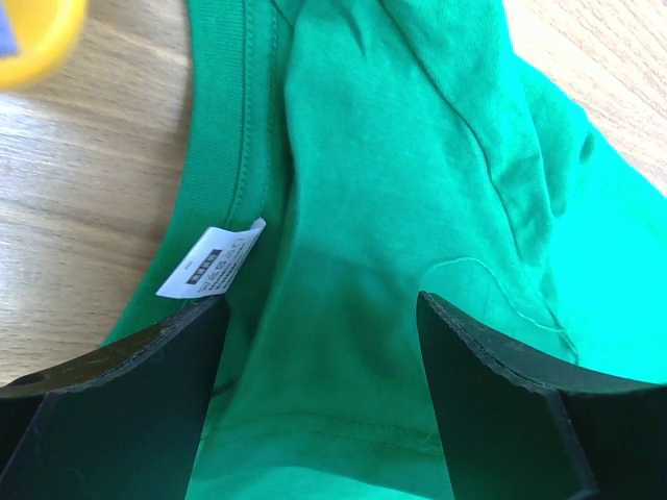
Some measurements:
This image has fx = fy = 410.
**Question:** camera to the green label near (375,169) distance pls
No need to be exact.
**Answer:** not found

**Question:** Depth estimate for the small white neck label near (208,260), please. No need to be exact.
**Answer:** about 12 cm

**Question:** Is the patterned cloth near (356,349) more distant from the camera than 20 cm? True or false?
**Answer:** not in frame

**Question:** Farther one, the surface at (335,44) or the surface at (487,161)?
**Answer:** the surface at (487,161)

